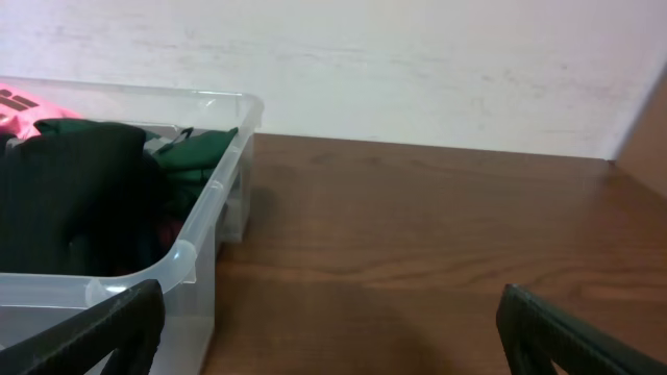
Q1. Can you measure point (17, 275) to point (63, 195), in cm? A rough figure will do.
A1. Roughly 6 centimetres in a straight line.

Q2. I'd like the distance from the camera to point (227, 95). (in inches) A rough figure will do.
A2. About 14 inches from the camera.

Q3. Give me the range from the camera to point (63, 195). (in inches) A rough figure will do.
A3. It's roughly 7 inches from the lens.

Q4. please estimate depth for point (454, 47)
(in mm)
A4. That's 530 millimetres.

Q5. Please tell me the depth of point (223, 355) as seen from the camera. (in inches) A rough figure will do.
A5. It's roughly 10 inches from the lens.

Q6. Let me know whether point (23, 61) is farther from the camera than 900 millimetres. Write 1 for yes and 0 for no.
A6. 0

